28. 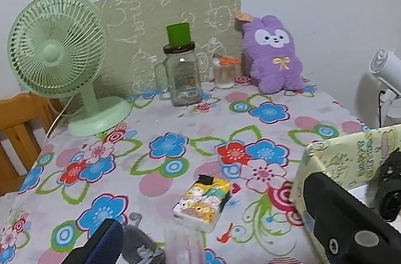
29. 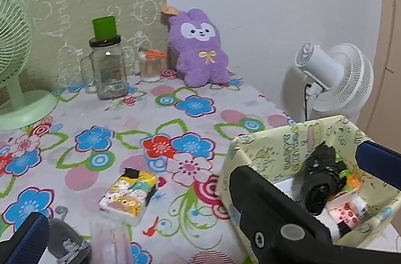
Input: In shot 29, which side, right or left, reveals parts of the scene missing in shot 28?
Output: right
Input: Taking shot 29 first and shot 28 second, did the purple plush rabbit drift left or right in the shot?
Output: right
